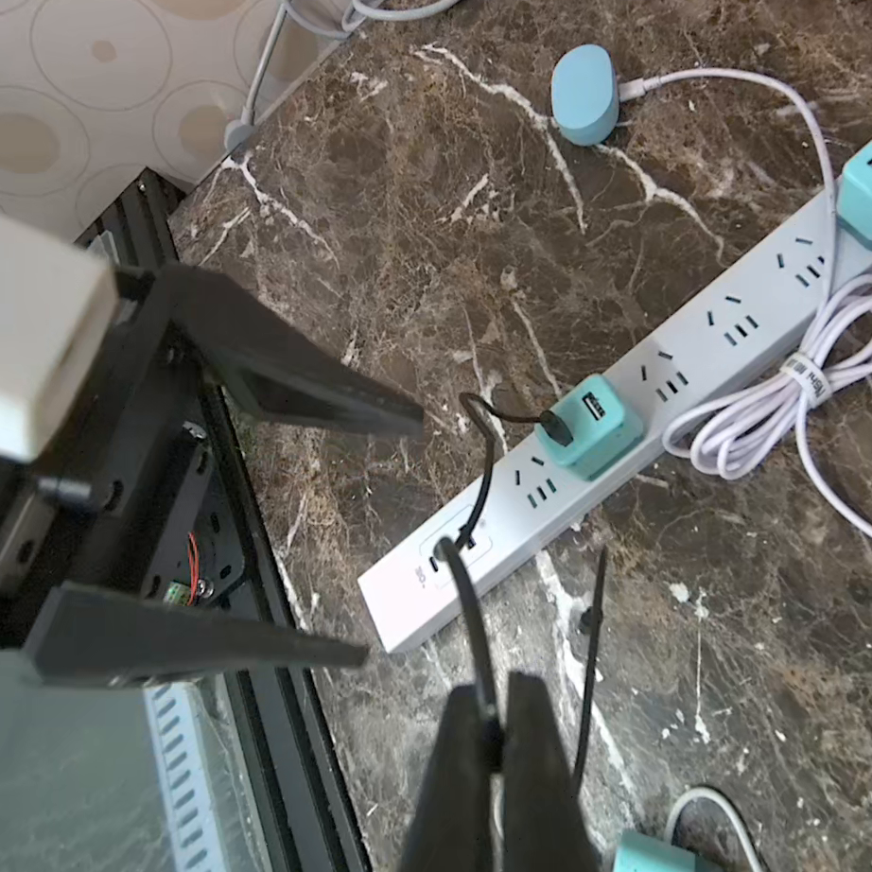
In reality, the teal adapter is 0.039 meters wide.
